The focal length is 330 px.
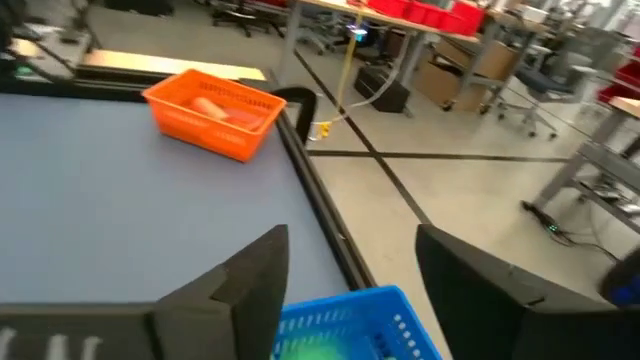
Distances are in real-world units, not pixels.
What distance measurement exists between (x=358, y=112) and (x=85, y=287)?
261.9 cm

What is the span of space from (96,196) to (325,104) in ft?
8.088

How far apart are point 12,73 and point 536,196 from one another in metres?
2.844

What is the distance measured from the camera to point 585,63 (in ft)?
10.683

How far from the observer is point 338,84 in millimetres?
3127

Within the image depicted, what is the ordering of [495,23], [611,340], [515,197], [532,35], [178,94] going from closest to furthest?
1. [611,340]
2. [178,94]
3. [515,197]
4. [495,23]
5. [532,35]

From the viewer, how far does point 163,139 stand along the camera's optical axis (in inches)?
16.37

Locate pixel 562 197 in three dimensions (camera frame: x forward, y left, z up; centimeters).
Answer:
(242.1, -182.4, -12.0)

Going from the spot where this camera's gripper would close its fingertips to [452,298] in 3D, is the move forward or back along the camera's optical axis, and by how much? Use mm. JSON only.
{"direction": "back", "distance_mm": 28}

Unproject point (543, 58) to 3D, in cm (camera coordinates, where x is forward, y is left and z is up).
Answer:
(336.6, -233.7, 129.5)

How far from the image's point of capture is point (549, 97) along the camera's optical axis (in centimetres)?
317.8

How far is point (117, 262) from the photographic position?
0.272m

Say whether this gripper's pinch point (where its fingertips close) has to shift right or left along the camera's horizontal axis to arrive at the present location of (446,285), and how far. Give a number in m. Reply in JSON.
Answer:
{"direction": "right", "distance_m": 0.022}

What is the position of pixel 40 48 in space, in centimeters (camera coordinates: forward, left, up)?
(43.6, 38.2, 18.1)

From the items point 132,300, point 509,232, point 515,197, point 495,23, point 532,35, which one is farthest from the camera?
point 532,35

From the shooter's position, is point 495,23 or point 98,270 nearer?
point 98,270

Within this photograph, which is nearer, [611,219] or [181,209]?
[181,209]

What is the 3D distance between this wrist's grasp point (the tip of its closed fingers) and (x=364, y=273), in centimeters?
21.9

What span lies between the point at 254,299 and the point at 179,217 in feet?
0.950

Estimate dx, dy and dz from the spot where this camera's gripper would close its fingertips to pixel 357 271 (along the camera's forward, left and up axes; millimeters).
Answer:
(205, -25, -69)

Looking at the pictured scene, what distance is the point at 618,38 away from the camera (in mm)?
3158

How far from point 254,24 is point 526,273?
4066 millimetres

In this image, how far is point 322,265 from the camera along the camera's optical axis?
328mm

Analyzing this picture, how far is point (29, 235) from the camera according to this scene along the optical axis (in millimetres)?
269

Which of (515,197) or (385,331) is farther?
(515,197)

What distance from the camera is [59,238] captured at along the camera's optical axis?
0.898 feet

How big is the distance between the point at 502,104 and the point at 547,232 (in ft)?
6.947
